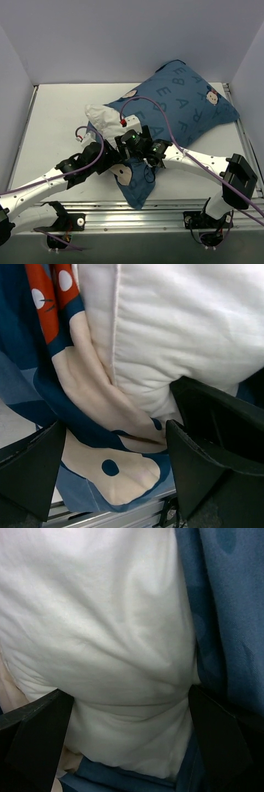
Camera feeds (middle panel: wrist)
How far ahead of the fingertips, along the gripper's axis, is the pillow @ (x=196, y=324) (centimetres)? 1.3
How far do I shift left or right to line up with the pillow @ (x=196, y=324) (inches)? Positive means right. 1.6
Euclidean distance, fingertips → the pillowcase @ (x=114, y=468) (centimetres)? 5.2
